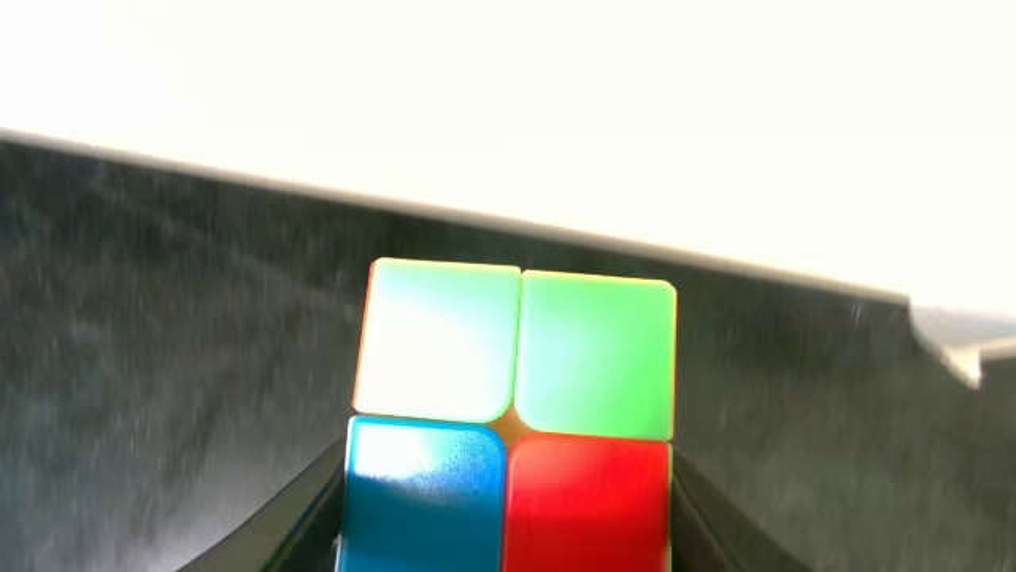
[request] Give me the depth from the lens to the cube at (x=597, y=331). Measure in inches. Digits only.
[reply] 3
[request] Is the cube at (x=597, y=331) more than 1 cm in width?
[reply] yes
